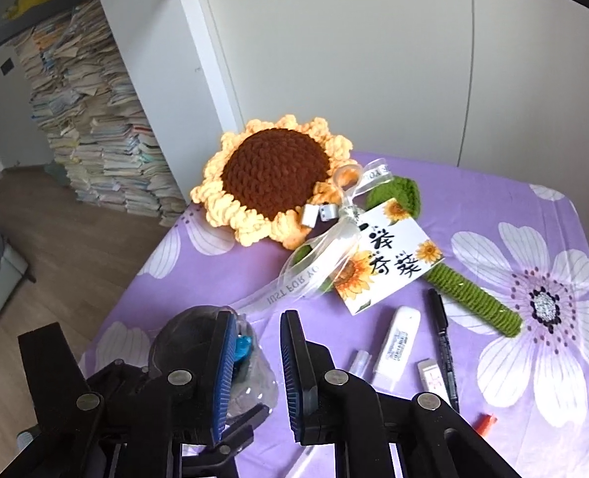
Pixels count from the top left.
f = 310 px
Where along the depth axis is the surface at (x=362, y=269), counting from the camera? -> Depth: 28.4 centimeters.
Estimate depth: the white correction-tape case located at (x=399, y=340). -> It's 24.1 centimeters away.
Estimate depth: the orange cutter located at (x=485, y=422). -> Roughly 18.5 centimeters.
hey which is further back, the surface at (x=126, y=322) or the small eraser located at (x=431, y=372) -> the surface at (x=126, y=322)
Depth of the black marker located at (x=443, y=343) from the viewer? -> Its depth is about 24.0 centimeters.
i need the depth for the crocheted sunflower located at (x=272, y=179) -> Roughly 32.8 centimeters from the viewpoint.
